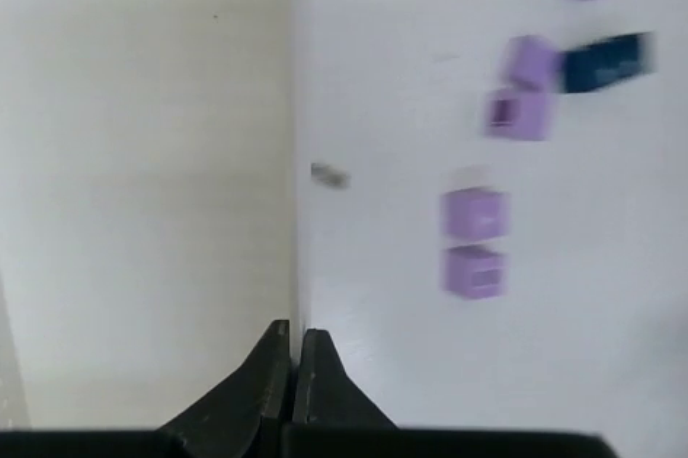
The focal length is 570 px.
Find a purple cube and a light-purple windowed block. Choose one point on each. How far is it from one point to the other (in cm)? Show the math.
Purple cube: at (473, 266), depth ~ 41.6 cm
Light-purple windowed block: at (534, 57), depth ~ 39.7 cm
Difference across the image ~ 15.1 cm
Depth difference = 41.6 - 39.7 = 1.9 cm
Distance = sqrt(difference across the image**2 + depth difference**2) = sqrt(15.1**2 + 1.9**2) = 15.2 cm
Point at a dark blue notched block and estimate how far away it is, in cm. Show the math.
Pixel: (605, 63)
Edges: (562, 76), (646, 50)
Span in the image = sqrt((646 - 562)**2 + (76 - 50)**2) = 88 px
Physical span ~ 6.5 cm
Distance = focal length * physical span / span in the image = 570 * 6.5 / 88 = 42.1 cm
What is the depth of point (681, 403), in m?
0.569
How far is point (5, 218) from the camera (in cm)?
20.3
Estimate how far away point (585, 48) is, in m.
0.403
